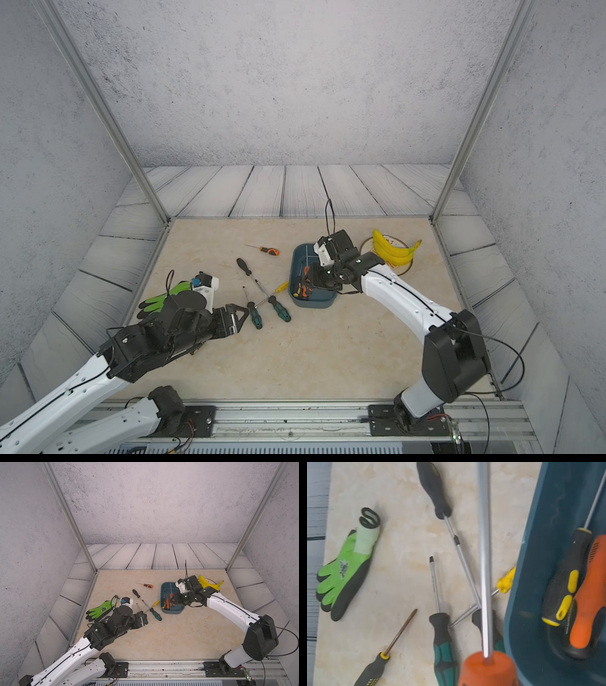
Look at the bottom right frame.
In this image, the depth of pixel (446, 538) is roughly 13.7in.
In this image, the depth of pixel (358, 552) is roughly 17.9in.
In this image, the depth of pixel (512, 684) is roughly 2.7in.
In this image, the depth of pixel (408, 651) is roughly 14.9in.
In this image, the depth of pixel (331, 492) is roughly 22.6in.
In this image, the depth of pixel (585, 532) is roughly 8.0in.
